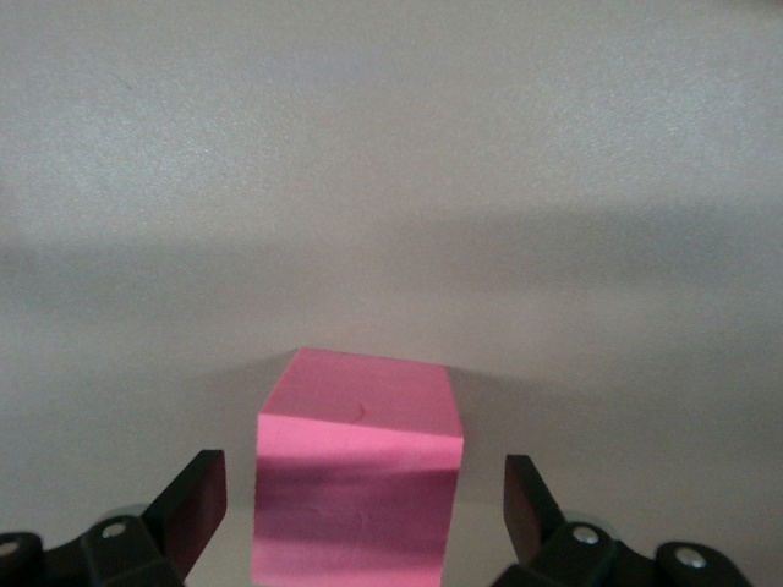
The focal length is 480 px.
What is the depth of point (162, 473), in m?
0.205
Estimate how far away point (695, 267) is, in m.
0.181
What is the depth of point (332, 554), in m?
0.140
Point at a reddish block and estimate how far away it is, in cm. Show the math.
Position in the image: (360, 446)
Edge pixels: (257, 466), (456, 474)
Span in pixels = sqrt((456 - 257)^2 + (474 - 466)^2) = 199 px
True span ≈ 5.7 cm
Depth = focal length * true span / span in pixels = 480 * 5.7 / 199 = 13.7 cm
